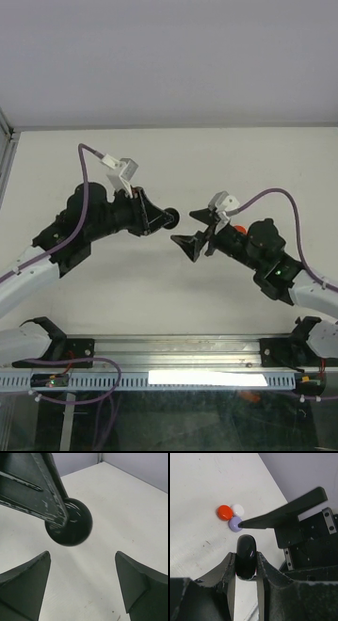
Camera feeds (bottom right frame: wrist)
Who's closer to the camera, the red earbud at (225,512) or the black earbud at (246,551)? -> The black earbud is in front.
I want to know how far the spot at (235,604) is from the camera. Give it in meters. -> 0.372 m.
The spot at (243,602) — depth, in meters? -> Around 0.389 m.
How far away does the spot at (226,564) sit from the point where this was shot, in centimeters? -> The depth is 10.4 cm.
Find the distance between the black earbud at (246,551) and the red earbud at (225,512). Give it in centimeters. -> Looks like 30.5 cm.
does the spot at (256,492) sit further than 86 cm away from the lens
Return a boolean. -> False
